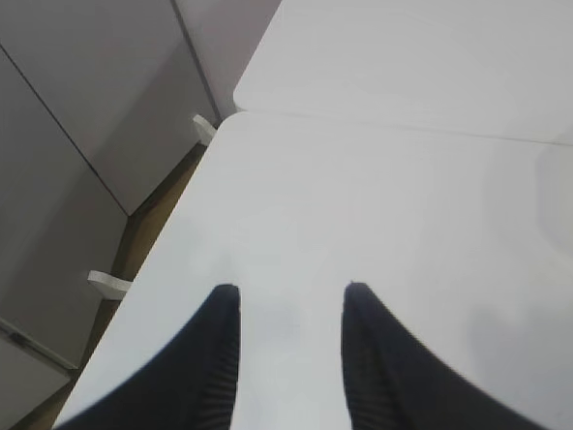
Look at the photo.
Looking at the desk near column 387, row 199 and point column 148, row 46, what sits nearer the lens is the desk near column 387, row 199.
Looking at point column 206, row 369 and point column 69, row 15, what sits nearer the lens is point column 206, row 369.
Looking at point column 402, row 220 and point column 268, row 383, what sits nearer the lens is point column 268, row 383.
Looking at point column 302, row 367 and point column 178, row 285, what sits nearer the lens is point column 302, row 367.
